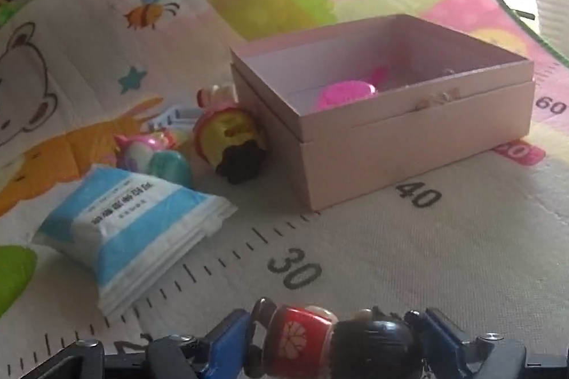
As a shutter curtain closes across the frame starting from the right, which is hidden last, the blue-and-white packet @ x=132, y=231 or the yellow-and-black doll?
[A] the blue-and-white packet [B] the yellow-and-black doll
[A] the blue-and-white packet
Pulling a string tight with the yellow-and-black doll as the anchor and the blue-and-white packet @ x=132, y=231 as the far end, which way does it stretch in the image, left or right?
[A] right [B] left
[B] left
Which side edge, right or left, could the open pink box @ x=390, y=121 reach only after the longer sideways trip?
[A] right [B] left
[B] left
